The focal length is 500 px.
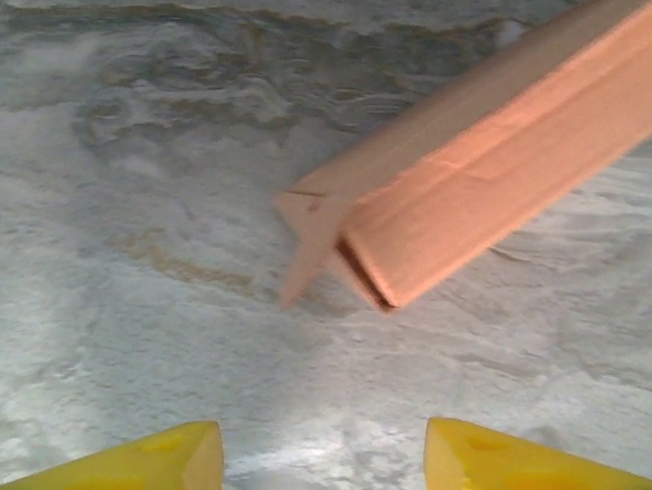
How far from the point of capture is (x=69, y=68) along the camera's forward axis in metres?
0.238

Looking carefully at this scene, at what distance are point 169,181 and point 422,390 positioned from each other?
0.541 ft

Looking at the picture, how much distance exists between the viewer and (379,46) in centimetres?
25.7

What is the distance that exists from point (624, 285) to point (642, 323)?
0.023 m

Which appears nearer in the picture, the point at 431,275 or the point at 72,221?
the point at 431,275

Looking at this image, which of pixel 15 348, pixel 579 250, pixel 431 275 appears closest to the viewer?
pixel 431 275

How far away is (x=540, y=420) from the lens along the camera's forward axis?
264mm

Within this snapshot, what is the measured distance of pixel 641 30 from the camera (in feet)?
0.484

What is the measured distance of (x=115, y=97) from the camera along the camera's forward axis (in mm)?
241

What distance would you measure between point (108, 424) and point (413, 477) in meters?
0.156

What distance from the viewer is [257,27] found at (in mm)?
250

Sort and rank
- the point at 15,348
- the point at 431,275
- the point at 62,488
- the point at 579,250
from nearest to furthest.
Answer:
the point at 62,488 → the point at 431,275 → the point at 15,348 → the point at 579,250

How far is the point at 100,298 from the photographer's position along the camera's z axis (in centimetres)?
23.8

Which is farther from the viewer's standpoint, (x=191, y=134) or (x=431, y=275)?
(x=191, y=134)

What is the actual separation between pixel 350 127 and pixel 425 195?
12.7 centimetres

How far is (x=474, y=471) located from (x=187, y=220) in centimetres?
20.1

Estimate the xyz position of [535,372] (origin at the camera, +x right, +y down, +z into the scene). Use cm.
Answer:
(11.0, 6.7, 26.4)

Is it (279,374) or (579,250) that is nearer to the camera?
(279,374)

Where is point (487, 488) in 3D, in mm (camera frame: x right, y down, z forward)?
(21, 32, 64)

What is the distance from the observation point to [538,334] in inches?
10.42

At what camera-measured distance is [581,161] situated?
0.154 metres

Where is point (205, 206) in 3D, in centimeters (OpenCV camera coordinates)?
(-5.9, -1.9, 24.5)

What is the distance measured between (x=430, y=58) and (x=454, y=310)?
130 mm
